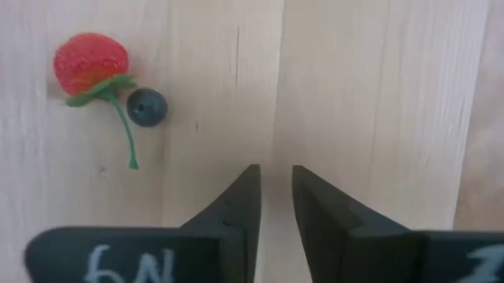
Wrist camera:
Looking through the camera, the small dark ball is about 10.3 cm away.
In reality, the small dark ball is 1.6 cm wide.
The distance from the camera to the strawberry is 9.4 cm.
